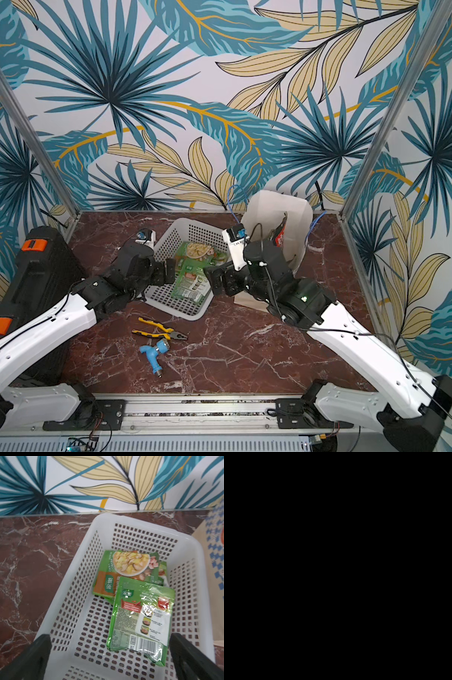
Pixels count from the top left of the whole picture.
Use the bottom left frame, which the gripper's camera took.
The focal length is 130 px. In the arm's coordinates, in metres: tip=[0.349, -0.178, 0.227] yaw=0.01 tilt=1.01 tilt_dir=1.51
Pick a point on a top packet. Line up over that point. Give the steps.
Top packet: pixel (141, 616)
Spot straight below the gripper: (98, 644)
Error right in the picture ≈ 0.092 m
Error up in the picture ≈ 0.051 m
Picture right, in the arm's axes = (cos(yaw), sin(yaw)) = (cos(0.01), sin(0.01)) = (1.000, 0.010)
Picture up, in the arm's axes = (-sin(yaw), cos(yaw)) = (-0.010, 1.000)
Move = error right · picture right + error up · picture up = 0.092 · (1.000, 0.010) + 0.051 · (-0.010, 1.000) = (0.091, 0.052) m
Target = tip + move = (0.349, -0.178) + (0.091, 0.052) = (0.440, -0.126) m
Distance to move = √(0.091² + 0.052²) = 0.105 m
Lined up before moving (within 0.02 m)? 0.105 ≥ 0.02, so no
